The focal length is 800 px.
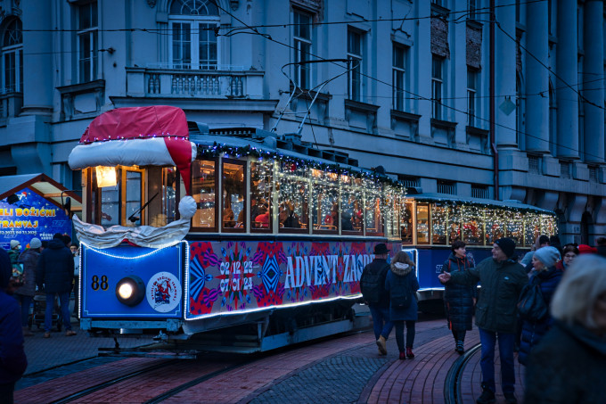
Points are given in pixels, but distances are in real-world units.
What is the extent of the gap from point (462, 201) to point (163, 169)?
11.4 m

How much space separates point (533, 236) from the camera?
81.0 feet

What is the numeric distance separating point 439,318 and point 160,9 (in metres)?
9.95

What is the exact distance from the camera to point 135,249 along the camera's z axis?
32.4 feet

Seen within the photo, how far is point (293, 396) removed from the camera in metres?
8.29

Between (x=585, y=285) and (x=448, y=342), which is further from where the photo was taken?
(x=448, y=342)

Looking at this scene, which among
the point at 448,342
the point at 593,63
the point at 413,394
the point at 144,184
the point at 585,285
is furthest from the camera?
the point at 593,63

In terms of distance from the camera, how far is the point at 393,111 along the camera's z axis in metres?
25.0

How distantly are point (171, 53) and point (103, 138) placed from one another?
973 centimetres

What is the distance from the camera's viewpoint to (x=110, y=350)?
998cm

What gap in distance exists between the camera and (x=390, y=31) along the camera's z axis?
82.7 feet

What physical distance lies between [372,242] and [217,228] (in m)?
5.44

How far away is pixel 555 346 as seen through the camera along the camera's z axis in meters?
3.12

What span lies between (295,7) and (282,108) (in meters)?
3.08

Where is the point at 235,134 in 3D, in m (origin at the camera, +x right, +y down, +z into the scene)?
(-1.05, -1.06, 12.55)

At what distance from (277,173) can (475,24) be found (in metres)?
20.6

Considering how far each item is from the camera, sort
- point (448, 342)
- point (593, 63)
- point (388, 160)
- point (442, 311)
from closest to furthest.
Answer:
point (448, 342), point (442, 311), point (388, 160), point (593, 63)

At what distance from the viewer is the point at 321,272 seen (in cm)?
1294

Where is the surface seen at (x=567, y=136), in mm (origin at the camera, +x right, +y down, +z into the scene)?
(11792, -2903, 35844)

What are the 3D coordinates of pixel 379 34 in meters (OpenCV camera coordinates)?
(2.34, -5.14, 24.62)

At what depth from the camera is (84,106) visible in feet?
65.8

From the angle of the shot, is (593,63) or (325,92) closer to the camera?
(325,92)
